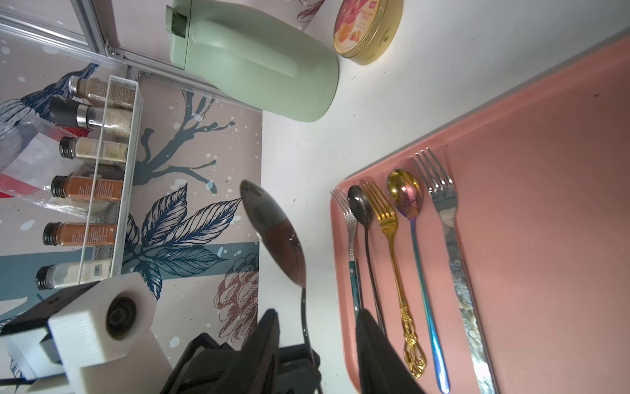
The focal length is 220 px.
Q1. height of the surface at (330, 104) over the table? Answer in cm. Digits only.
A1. 0.0

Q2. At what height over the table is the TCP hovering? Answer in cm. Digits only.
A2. 17.8

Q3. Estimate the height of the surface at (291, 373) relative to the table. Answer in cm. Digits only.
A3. 17.8

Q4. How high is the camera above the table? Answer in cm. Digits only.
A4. 23.6

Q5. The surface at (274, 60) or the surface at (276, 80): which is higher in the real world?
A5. surface at (274, 60)

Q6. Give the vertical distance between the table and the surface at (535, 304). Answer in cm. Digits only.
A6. 0.0

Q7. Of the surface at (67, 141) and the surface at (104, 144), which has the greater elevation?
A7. surface at (67, 141)

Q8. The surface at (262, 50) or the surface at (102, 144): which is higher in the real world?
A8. surface at (102, 144)

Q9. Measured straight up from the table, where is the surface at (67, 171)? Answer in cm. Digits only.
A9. 40.9

